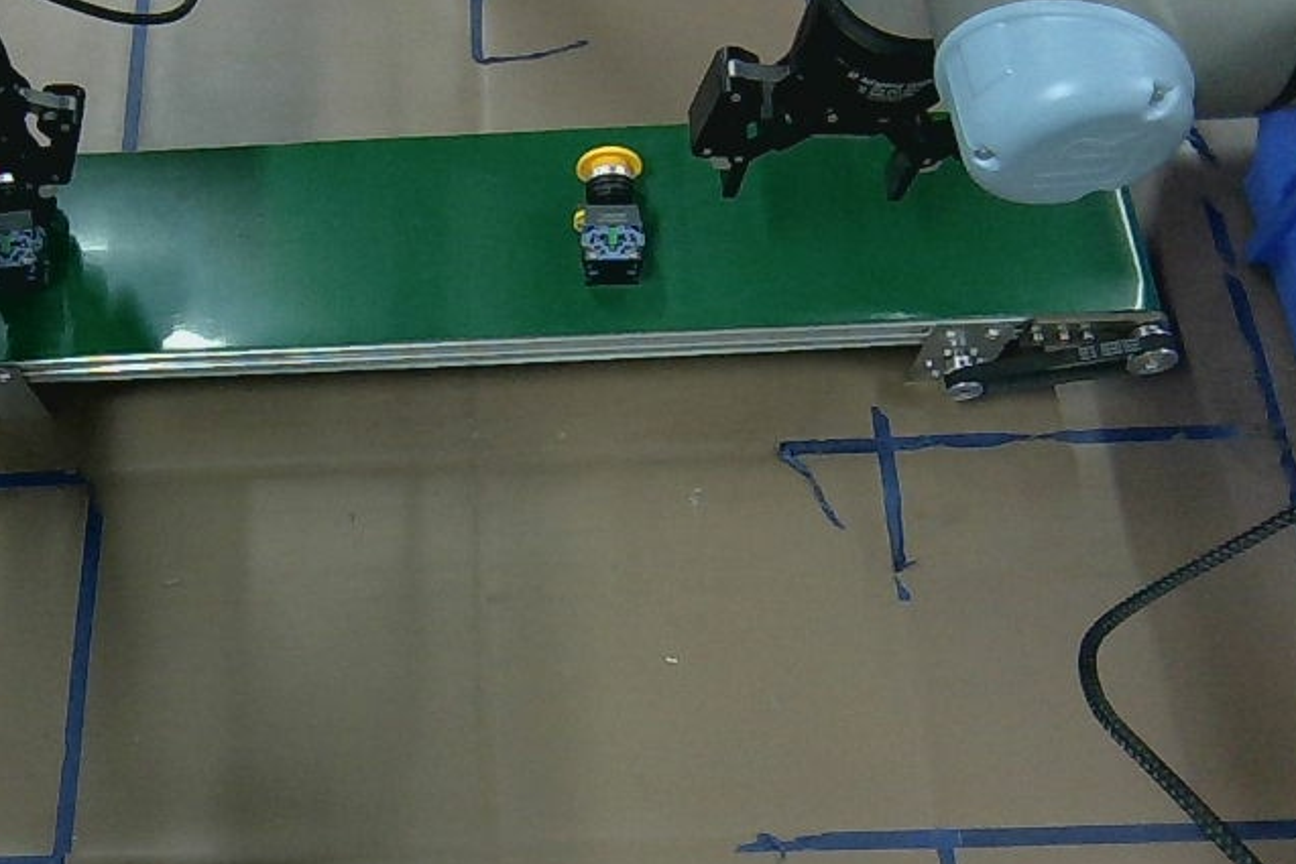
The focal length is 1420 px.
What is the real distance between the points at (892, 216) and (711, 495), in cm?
20.1
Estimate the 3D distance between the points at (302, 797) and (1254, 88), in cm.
57.2
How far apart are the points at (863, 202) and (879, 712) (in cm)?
30.8
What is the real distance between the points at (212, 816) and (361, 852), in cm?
8.7
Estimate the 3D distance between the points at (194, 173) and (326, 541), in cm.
25.0
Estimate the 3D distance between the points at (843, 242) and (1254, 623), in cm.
32.3
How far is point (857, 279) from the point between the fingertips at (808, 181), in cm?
8.3
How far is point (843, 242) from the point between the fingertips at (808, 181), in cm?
8.4
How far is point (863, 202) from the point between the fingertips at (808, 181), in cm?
9.3
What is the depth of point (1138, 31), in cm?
46.1
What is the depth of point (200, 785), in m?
0.806
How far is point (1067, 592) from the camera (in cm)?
82.9
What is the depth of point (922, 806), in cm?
78.5
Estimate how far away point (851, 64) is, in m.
0.640
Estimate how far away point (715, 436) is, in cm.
88.3
